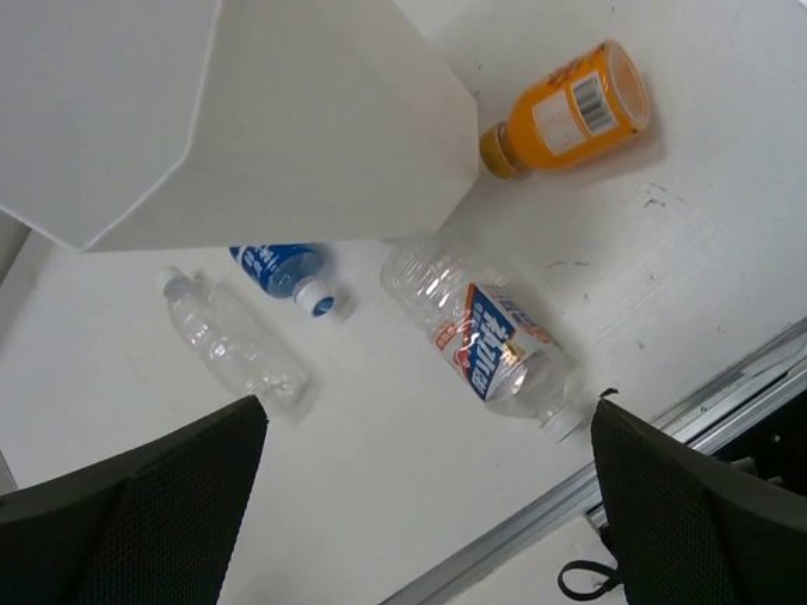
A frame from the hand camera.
If the bottle located at (591, 105) were stacked directly on top of the white cap located at (313, 298), which way would the bottle located at (591, 105) have to shift sideways in the image: right or left?

left

Tap the white cap located at (313, 298) on its side nearest the bottle located at (591, 105). Does it scoot right or left as the camera sees it?

left

Suppose the white cap located at (313, 298) and the bottle located at (591, 105) were shifted, keeping their distances from the camera, so it looked straight through both. Which would be at the back, the white cap located at (313, 298) or the bottle located at (591, 105)?

the white cap

